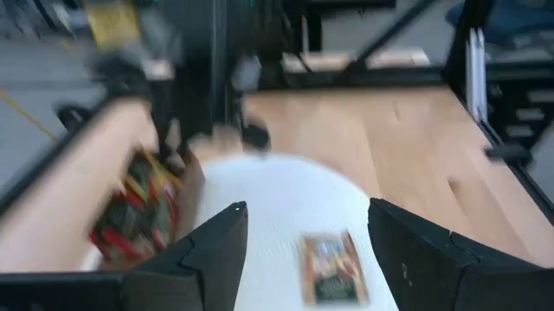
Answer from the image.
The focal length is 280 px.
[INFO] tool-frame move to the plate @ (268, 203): Left 2.5cm, then down 13.2cm, then forward 23.9cm
